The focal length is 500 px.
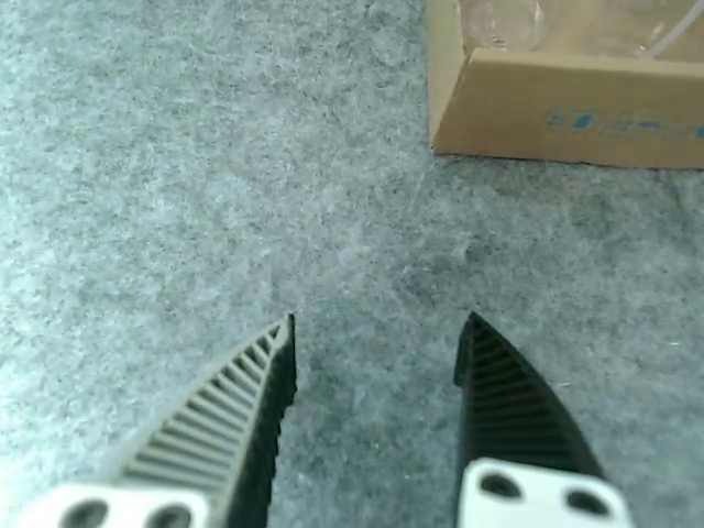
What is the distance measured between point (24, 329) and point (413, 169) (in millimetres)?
157

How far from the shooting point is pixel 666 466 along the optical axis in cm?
16.7

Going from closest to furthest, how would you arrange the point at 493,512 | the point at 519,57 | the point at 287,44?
the point at 493,512 → the point at 519,57 → the point at 287,44

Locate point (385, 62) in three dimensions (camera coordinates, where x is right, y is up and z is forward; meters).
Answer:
(0.015, 0.092, 0.220)

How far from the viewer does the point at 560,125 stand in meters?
0.188

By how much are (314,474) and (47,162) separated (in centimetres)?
15.9

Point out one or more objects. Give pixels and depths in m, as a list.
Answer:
- cardboard box (572, 111): 0.179 m

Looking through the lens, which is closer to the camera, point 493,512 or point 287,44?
point 493,512

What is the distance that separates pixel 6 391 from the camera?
0.559 feet

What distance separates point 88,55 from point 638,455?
0.267 metres

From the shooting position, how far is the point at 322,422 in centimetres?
16.9

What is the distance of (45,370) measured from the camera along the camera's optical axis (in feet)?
0.568

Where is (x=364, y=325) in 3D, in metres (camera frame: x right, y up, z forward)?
(0.005, -0.020, 0.180)

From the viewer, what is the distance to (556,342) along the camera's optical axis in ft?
0.590

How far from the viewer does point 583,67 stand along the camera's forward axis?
0.158 m

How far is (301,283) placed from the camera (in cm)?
18.5

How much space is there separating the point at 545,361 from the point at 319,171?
0.368ft
